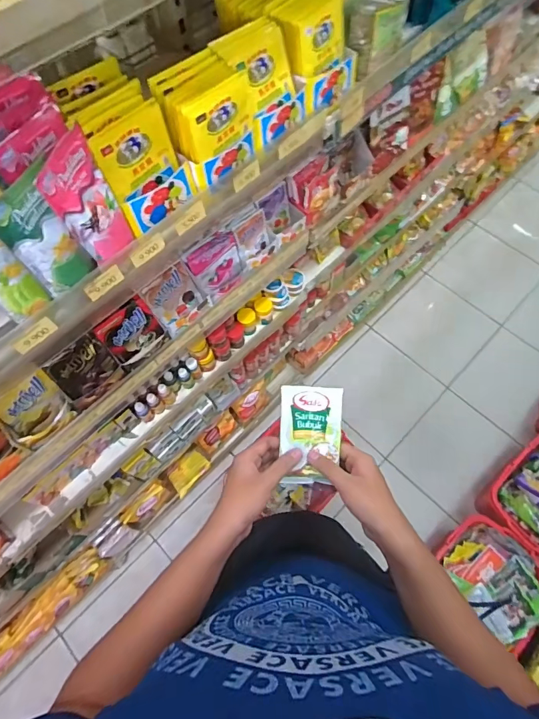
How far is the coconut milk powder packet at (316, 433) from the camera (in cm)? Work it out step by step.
Endpoints: (311, 386), (307, 484)
Physical span ≈ 12.3 cm
Span in the image = √((311 - 307)² + (484 - 386)²) = 98 px
Focal length ≈ 410 px
Distance = focal length × physical span / span in the image = 410 × 12.3 / 98 = 51.5 cm
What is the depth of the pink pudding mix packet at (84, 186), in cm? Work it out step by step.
Endpoints: (53, 147), (109, 260)
Physical span ≈ 14.5 cm
Span in the image = √((109 - 53)² + (260 - 147)²) = 126 px
Distance = focal length × physical span / span in the image = 410 × 14.5 / 126 = 47.2 cm
